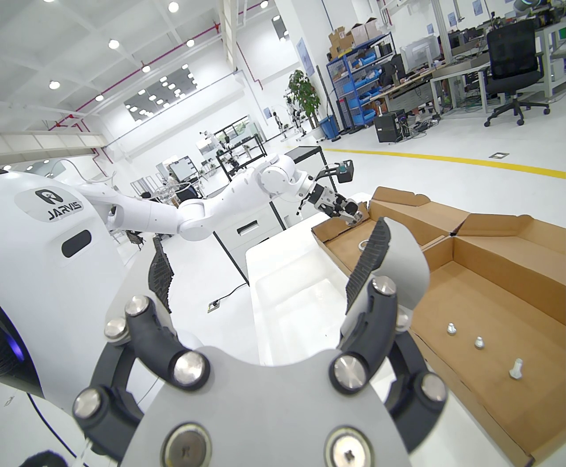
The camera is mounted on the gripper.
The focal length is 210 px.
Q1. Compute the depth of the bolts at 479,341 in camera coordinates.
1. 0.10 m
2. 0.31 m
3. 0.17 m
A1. 2. 0.31 m

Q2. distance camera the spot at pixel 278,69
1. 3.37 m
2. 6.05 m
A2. 2. 6.05 m

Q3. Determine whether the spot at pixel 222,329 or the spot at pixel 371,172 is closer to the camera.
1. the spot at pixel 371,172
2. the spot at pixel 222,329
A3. 2. the spot at pixel 222,329

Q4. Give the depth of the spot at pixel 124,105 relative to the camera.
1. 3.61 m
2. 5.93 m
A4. 2. 5.93 m

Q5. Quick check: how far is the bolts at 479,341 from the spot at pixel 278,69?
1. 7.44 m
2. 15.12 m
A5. 1. 7.44 m

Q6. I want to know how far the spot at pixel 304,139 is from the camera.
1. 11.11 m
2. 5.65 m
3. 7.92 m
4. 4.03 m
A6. 2. 5.65 m

